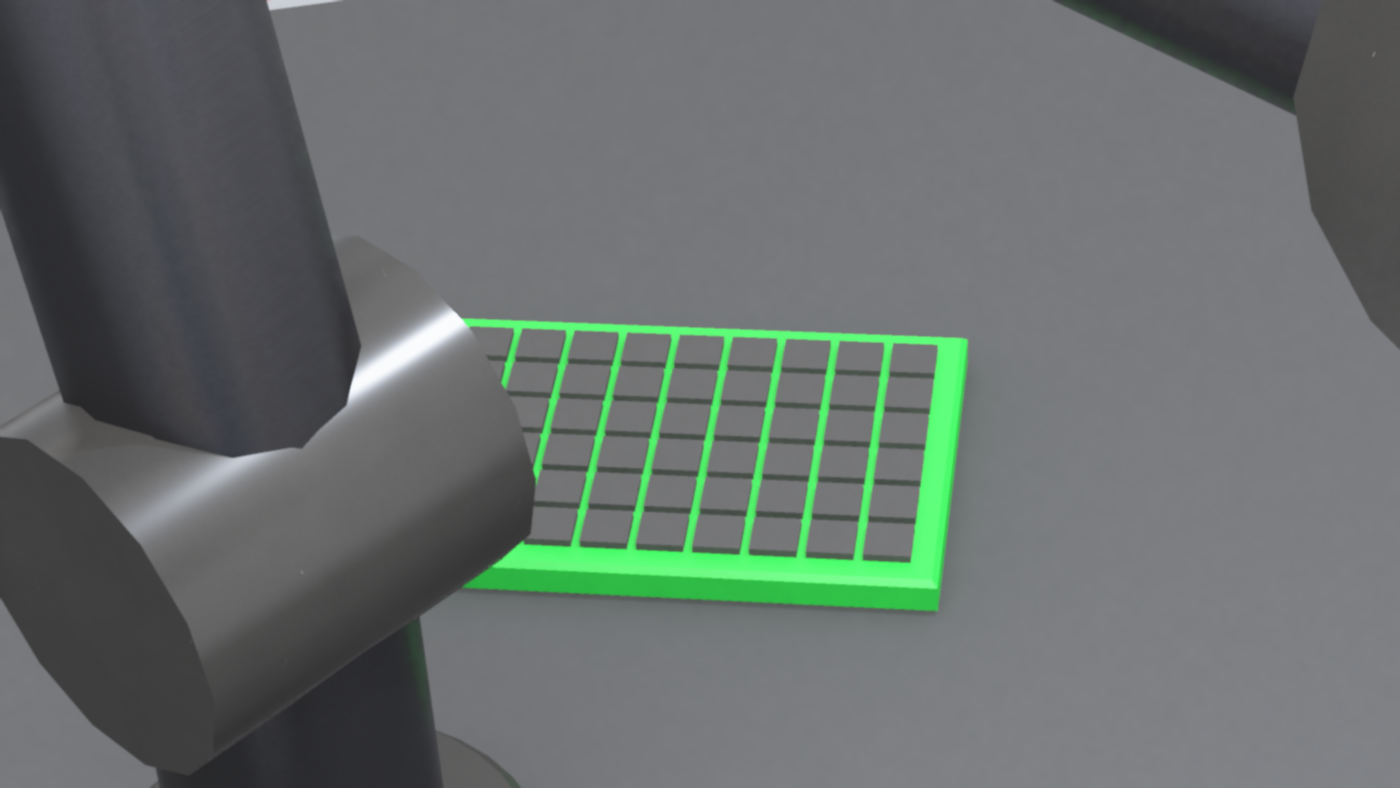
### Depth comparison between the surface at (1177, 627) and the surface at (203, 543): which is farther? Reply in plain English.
The surface at (1177, 627) is further.

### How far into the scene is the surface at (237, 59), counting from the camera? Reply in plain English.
The camera is 94 centimeters from the surface at (237, 59).

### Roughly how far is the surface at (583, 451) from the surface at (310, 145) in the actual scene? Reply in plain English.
24 centimeters

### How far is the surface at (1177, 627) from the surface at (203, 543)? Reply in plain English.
I'd say 39 centimeters.

